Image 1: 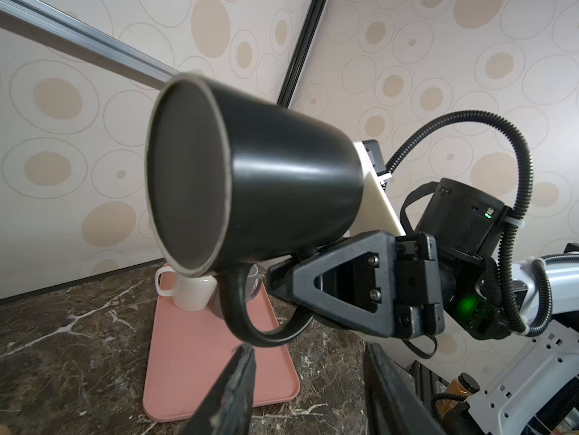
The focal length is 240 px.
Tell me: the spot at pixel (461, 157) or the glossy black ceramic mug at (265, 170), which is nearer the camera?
The glossy black ceramic mug at (265, 170)
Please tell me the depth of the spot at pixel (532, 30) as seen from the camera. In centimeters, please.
About 52.7 cm
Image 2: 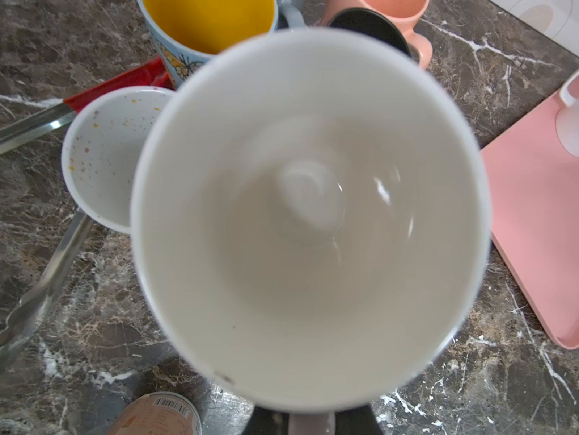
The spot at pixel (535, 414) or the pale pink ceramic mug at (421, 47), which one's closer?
The pale pink ceramic mug at (421, 47)
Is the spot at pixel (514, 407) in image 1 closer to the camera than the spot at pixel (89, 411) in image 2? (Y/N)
N
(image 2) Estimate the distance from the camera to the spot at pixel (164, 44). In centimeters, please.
About 15.3 cm
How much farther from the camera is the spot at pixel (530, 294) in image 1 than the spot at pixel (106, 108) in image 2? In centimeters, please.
7.8 cm
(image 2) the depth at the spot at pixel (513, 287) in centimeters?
About 29.6 cm
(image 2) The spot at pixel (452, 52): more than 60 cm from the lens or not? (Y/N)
N
